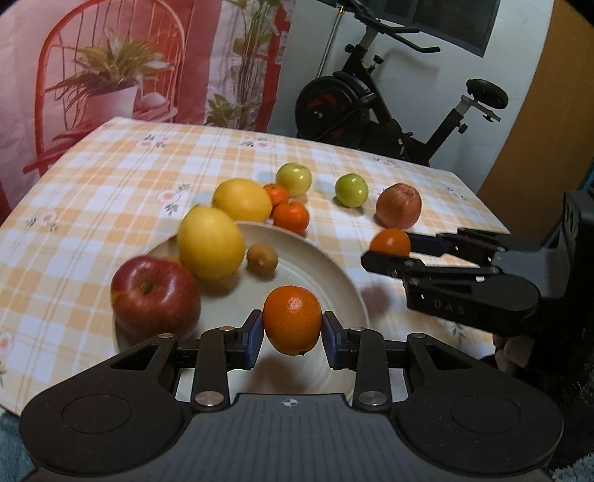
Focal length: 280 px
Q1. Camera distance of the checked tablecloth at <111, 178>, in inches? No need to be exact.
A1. 13 in

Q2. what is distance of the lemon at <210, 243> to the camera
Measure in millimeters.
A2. 204 mm

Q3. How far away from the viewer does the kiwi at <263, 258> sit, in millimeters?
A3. 239 mm

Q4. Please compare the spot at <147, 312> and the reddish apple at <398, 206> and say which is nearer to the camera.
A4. The spot at <147, 312>

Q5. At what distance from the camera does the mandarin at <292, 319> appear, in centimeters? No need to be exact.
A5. 14 cm

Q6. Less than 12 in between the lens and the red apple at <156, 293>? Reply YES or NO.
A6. YES

